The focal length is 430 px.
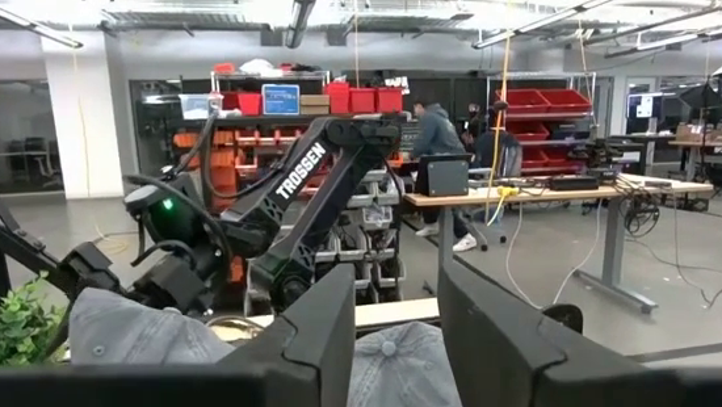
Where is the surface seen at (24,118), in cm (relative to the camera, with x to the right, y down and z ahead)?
(-374.5, -94.1, 457.0)

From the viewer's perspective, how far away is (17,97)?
14.874 ft

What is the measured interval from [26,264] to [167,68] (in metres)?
4.99

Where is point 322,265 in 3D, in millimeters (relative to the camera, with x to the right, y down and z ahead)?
(-201, 323, 2177)

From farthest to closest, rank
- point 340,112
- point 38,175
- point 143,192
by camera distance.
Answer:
point 38,175 → point 340,112 → point 143,192

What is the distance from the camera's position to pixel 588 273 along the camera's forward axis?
9.608 ft

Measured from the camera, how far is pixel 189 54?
15.948 ft

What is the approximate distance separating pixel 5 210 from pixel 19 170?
17.670 ft

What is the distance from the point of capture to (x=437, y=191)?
7.377 ft

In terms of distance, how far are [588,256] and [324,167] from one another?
3233 mm

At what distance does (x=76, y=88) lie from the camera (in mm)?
4623

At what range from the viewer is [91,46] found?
462.0 centimetres

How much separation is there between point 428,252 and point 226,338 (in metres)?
2.94

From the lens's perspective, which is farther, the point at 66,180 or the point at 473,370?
the point at 66,180

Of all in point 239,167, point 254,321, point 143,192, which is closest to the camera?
point 143,192

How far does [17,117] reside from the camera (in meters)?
4.56

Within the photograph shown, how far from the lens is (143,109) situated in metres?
4.74

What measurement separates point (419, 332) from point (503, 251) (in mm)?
3281

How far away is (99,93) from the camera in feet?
15.36

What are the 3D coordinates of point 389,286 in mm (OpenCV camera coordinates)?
(148, 439, 2215)

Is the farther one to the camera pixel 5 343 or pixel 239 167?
pixel 239 167

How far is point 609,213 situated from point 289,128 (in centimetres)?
200.3

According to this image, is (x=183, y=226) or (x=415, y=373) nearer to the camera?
(x=415, y=373)
